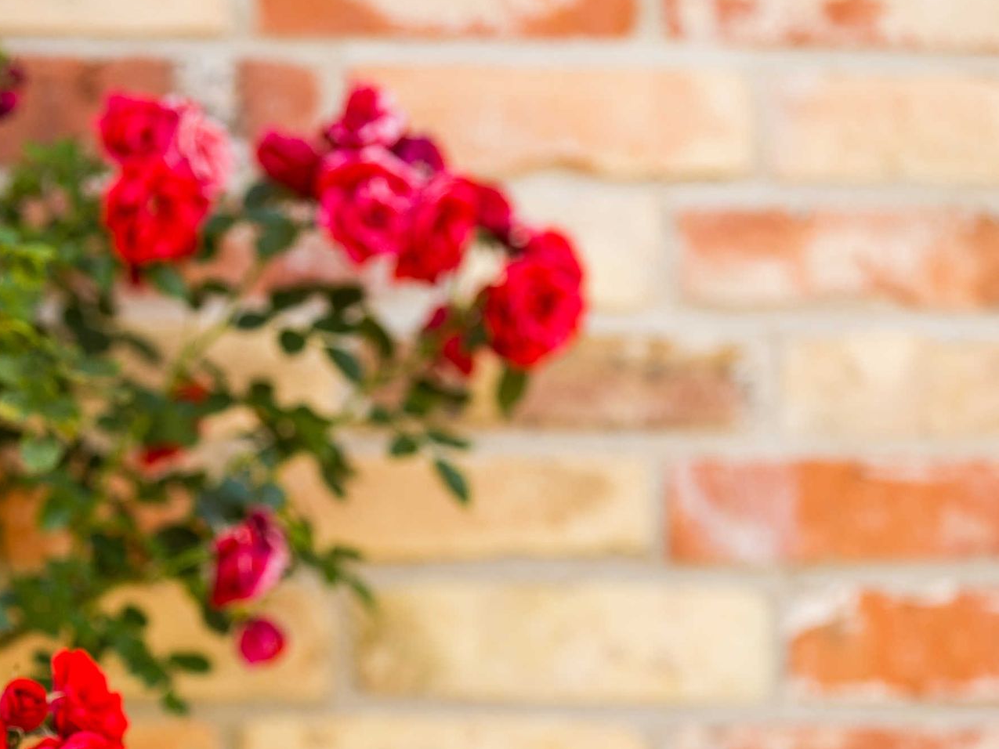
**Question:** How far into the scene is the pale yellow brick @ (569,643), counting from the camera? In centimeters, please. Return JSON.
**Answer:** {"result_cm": 109.1}

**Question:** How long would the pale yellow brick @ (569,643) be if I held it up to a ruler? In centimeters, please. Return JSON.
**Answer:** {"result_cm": 22.1}

